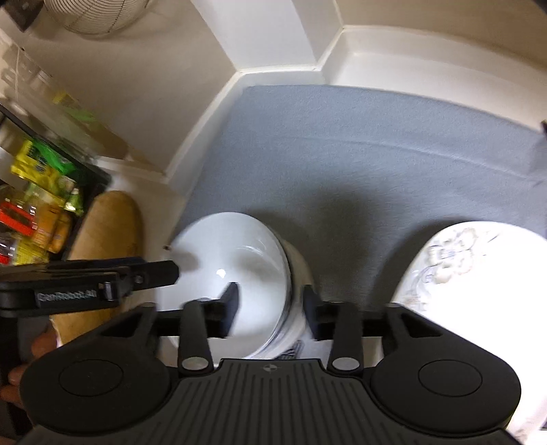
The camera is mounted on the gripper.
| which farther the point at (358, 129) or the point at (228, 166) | point at (228, 166) |
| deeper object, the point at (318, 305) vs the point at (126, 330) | point at (318, 305) |
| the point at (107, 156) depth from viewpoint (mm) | 379 |
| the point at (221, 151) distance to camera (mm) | 361 |
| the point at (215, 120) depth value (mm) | 355 |
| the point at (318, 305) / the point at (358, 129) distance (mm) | 262 |
